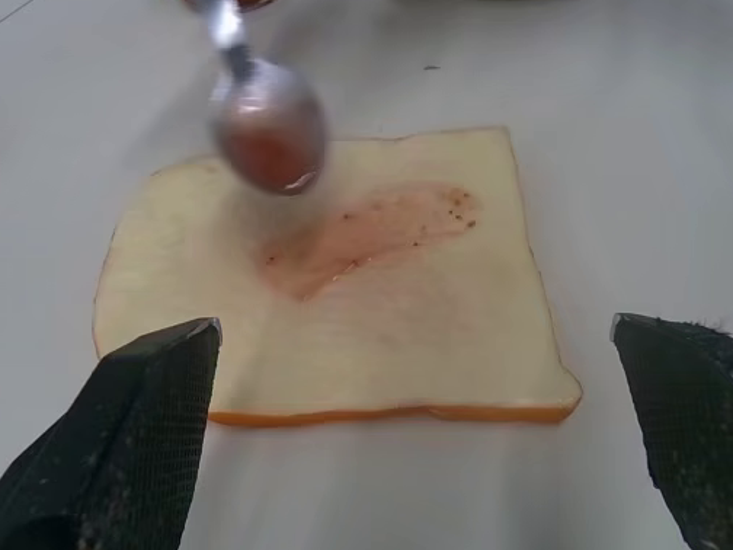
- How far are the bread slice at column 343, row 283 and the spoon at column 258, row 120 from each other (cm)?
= 5.1
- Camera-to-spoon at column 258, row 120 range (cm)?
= 14.9
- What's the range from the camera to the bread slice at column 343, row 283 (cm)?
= 16.8
